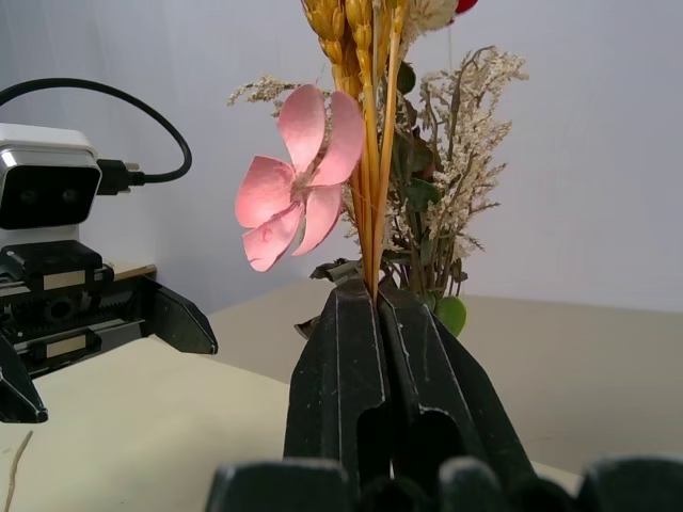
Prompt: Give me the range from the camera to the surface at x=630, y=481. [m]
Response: Close to 0.044 metres.

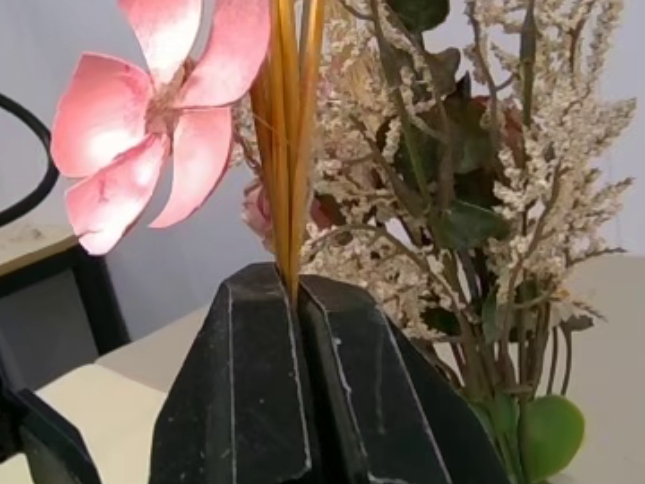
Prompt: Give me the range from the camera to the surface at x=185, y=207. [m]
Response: Close to 0.096 metres.

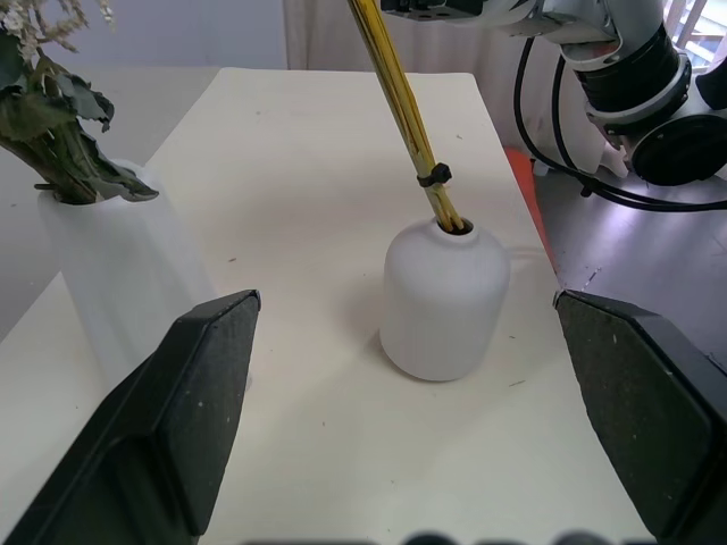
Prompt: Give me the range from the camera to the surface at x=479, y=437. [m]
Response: Close to 0.241 metres.

